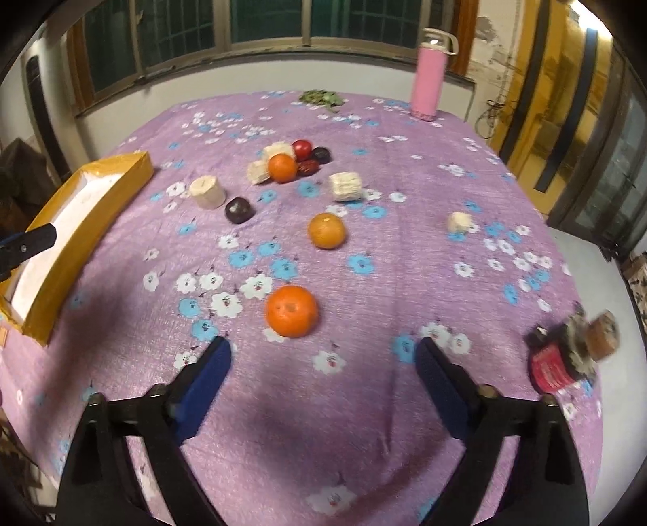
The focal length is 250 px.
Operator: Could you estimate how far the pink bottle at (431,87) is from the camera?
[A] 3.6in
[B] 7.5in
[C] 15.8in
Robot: C
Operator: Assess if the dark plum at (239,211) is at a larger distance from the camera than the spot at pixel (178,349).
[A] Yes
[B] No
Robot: A
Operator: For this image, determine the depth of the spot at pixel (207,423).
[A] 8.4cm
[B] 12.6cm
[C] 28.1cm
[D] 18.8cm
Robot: B
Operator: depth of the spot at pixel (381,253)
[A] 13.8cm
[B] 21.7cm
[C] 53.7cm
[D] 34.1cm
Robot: B
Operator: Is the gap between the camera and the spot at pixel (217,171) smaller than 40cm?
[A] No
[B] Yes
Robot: B
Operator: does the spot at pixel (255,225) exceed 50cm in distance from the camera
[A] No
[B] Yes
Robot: A
